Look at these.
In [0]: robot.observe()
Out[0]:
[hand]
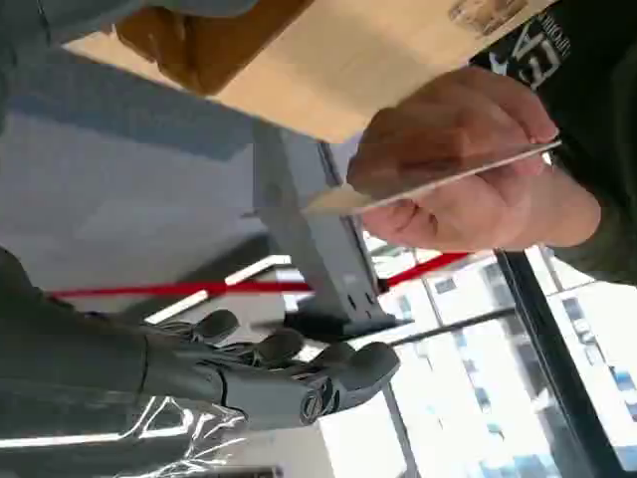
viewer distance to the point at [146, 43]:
0.235 meters
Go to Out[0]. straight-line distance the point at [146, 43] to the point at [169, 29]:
0.025 meters
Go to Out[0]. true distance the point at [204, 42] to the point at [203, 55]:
0.008 meters
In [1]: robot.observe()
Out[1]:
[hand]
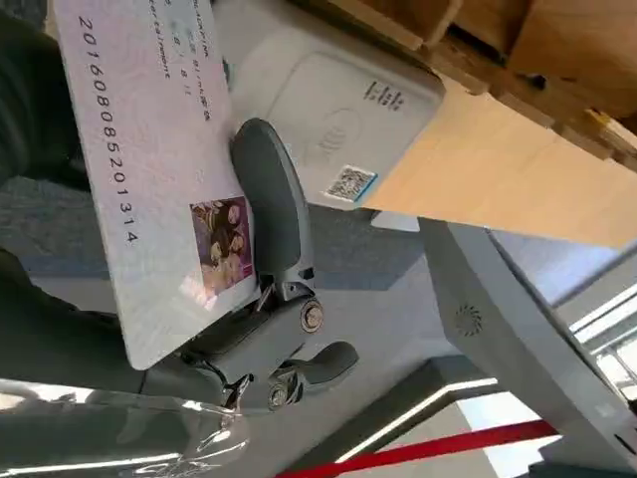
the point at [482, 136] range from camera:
0.293 meters
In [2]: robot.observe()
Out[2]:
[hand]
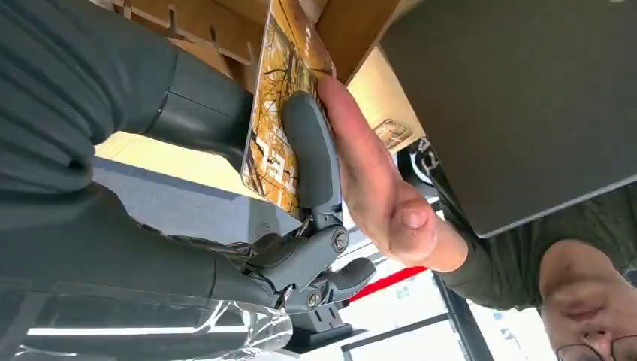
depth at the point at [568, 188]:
0.199 meters
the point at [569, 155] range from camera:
0.204 meters
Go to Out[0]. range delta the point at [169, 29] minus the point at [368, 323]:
-1.035 meters
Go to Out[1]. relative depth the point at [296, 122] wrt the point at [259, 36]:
0.032 meters
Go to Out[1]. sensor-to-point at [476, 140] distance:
0.294 meters
